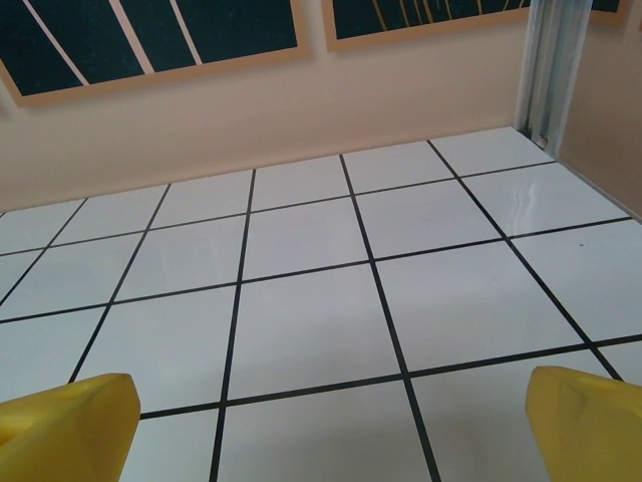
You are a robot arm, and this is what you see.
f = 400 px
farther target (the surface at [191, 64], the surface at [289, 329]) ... The surface at [191, 64]
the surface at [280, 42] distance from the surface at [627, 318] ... 39.3 cm
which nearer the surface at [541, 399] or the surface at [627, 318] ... The surface at [541, 399]
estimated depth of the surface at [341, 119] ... 47.1 cm
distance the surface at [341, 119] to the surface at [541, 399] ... 42.6 cm
